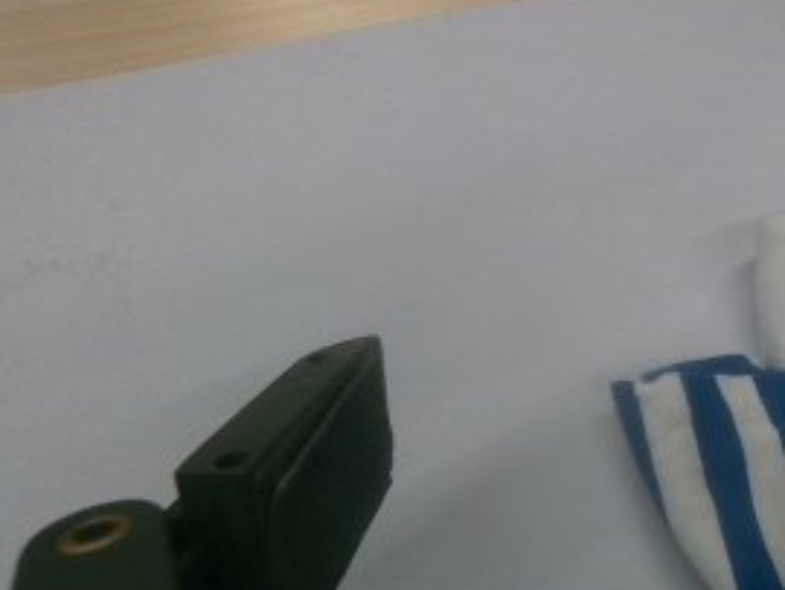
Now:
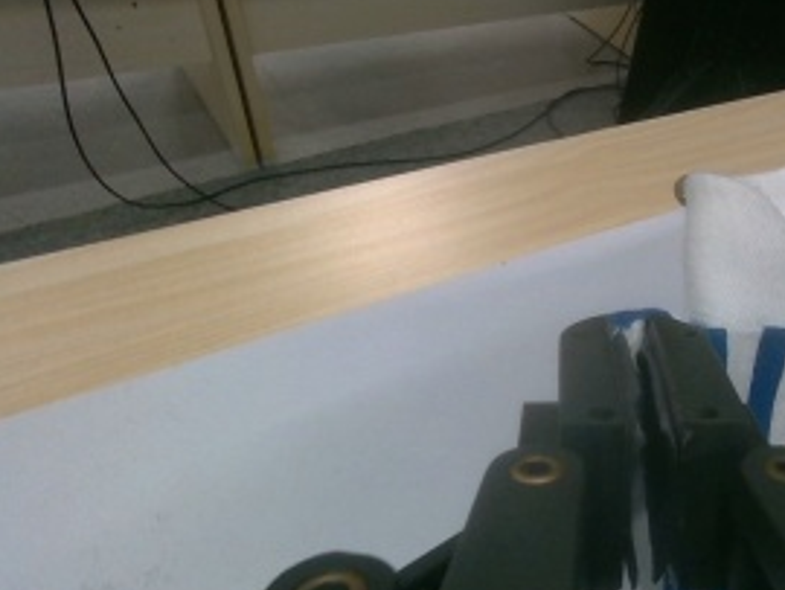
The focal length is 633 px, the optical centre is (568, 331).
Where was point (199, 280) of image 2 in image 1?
[174, 18]
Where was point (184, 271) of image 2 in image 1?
[158, 9]
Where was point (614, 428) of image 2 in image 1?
on the gripper
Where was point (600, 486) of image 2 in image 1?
on the gripper
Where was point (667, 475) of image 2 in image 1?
on the gripper
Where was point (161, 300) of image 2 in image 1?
[131, 34]
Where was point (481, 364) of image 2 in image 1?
[486, 90]
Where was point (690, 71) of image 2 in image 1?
out of view
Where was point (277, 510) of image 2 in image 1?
[248, 208]
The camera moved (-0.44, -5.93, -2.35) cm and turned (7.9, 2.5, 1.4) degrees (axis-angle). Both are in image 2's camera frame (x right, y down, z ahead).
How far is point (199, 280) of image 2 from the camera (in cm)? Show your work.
Same point in image 1: (174, 18)
Lens distortion: small
With the camera's turn undone = (174, 18) rotated by (-7.9, -2.5, -1.4) degrees = (152, 123)
Disparity in y = 123 − 280 = -157 px
Pixels from centre = 123 − 331 = -208 px
Depth = (focal length × move down − pixels from centre × move ahead) / disparity = (633 × (-5.93) − (-208) × (-2.35)) / (-157) = (-3753.69 − 488.8) / (-157) = -4242.49 / (-157) = 27.0 cm
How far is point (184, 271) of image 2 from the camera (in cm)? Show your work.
Same point in image 1: (158, 9)
Lens distortion: small
With the camera's turn undone = (158, 9) rotated by (-7.9, -2.5, -1.4) degrees = (136, 115)
Disparity in y = 115 − 271 = -156 px
Pixels from centre = 115 − 331 = -216 px
Depth = (focal length × move down − pixels from centre × move ahead) / disparity = (633 × (-5.93) − (-216) × (-2.35)) / (-156) = (-3753.69 − 507.6) / (-156) = -4261.29 / (-156) = 27.3 cm
